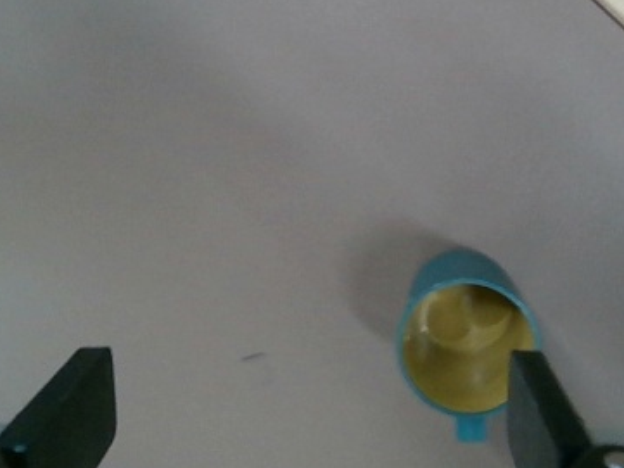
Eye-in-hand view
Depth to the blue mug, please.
Roughly 47.7cm.
